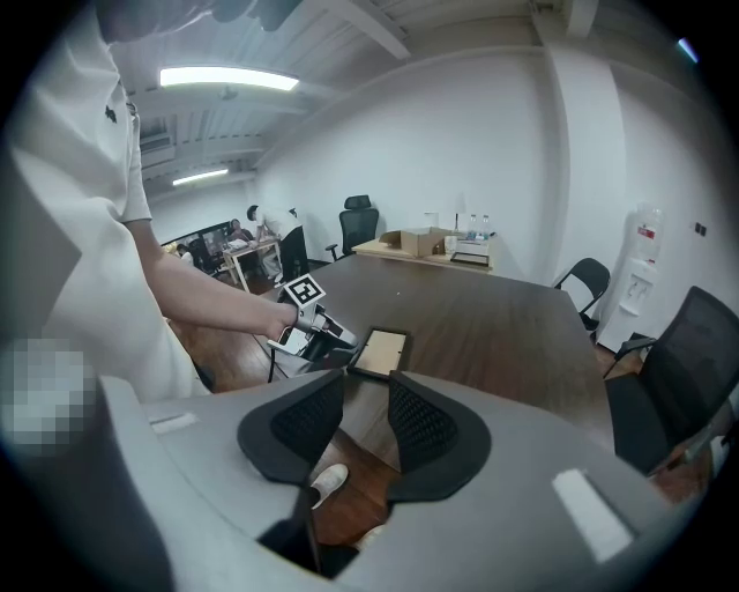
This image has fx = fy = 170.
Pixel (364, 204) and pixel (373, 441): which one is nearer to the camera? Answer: pixel (373, 441)
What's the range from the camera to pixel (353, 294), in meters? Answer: ~0.62 m
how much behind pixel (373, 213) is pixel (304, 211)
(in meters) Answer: ~0.75 m
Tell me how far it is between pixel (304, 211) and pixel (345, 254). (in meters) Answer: ~1.27 m
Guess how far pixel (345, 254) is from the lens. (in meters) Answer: ~1.96 m
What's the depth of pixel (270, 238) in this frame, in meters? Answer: ~2.21 m
